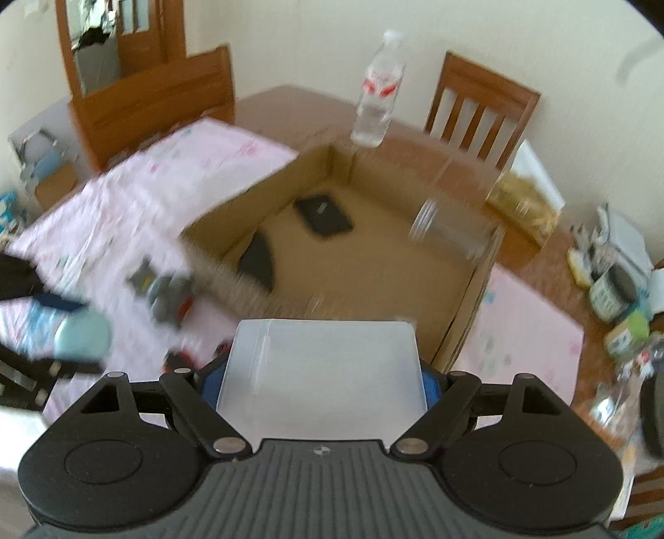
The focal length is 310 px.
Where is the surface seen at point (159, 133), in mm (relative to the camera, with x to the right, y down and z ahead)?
(-362, -333, 553)

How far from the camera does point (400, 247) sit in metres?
0.364

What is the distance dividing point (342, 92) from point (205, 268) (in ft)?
4.418

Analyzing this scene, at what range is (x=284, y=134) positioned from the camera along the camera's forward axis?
0.517 metres

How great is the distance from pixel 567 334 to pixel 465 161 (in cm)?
39.1

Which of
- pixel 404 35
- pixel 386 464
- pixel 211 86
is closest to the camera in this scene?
pixel 386 464

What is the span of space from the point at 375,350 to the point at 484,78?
47.24 inches

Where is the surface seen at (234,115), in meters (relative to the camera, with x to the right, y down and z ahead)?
(-0.187, -0.356, 0.559)

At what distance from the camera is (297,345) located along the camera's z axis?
0.114 meters

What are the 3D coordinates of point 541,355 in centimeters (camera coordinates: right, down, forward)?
(26.9, 8.7, 30.5)

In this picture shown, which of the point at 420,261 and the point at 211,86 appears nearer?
the point at 420,261

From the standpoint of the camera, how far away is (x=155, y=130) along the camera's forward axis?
1.770 feet

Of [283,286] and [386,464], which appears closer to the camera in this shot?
[386,464]

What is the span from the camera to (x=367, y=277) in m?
0.330

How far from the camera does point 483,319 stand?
1.073 feet

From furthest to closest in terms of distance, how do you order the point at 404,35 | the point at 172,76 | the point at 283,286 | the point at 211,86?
the point at 404,35 > the point at 211,86 > the point at 172,76 > the point at 283,286

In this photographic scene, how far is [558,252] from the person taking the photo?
42.6cm

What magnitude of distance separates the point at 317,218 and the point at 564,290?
397 millimetres

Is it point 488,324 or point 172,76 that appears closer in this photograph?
point 488,324

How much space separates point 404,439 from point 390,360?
54 mm

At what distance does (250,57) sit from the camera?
1332 mm

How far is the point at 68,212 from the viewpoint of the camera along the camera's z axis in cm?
35.9

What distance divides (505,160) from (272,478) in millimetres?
1288
